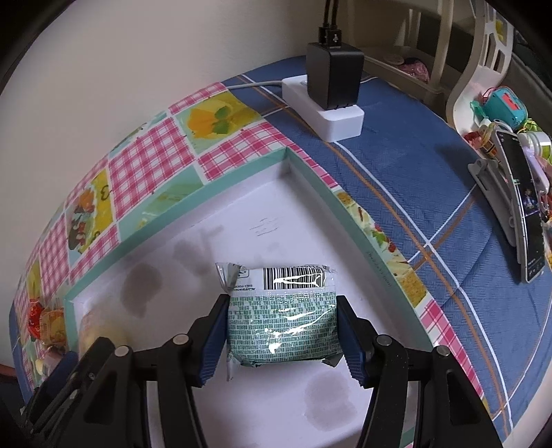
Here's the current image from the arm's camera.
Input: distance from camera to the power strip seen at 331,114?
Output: 17.4 centimetres
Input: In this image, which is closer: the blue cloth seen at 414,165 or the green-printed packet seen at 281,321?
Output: the green-printed packet
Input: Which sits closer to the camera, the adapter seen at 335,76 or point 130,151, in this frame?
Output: the adapter seen at 335,76
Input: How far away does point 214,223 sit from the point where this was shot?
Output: 17.3 centimetres
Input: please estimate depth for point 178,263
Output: 16.4 centimetres
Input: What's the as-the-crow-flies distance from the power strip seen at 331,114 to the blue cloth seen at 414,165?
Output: 9.7 centimetres
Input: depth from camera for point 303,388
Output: 11.8 centimetres
